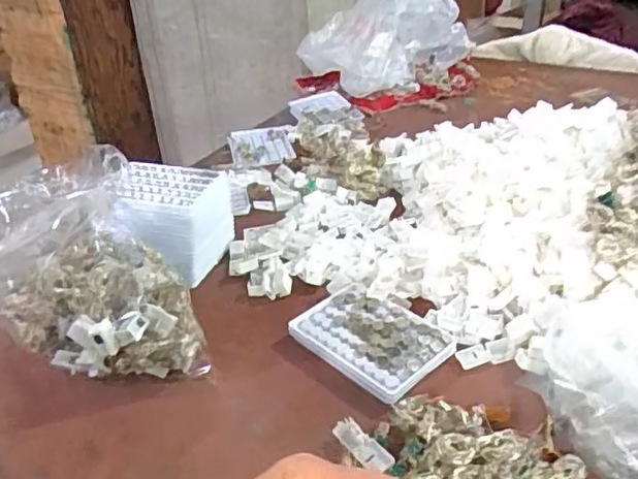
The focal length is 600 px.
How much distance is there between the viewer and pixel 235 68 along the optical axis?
1.286 metres

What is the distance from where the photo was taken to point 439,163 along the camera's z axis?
0.775 metres

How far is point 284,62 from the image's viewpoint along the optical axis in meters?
1.192

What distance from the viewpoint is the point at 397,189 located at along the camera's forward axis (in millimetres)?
829

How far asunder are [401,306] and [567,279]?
0.162m

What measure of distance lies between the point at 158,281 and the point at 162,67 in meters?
1.040

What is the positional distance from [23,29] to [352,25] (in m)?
0.754

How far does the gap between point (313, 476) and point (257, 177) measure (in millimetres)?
660

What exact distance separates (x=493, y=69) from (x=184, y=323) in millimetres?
966

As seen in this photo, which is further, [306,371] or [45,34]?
[45,34]

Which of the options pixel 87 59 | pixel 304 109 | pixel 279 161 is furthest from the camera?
pixel 87 59

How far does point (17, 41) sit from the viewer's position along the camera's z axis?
132.6 centimetres

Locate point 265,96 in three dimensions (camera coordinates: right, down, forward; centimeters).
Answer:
(-11.1, -30.0, 126.4)

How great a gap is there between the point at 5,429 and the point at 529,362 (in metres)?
0.447

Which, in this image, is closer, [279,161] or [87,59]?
[279,161]

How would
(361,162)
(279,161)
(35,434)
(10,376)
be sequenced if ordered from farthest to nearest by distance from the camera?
(279,161)
(361,162)
(10,376)
(35,434)

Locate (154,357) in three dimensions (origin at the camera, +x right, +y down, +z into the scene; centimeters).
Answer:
(-14.3, 10.2, 52.3)

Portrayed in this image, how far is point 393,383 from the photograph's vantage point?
510 mm

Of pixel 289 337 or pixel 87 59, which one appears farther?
pixel 87 59

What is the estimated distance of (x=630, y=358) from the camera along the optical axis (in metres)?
0.483

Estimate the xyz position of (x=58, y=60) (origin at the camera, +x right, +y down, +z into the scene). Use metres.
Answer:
(-0.563, -0.387, 1.303)

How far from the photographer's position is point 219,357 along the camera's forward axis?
551 mm

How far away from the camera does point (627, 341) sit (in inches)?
19.49
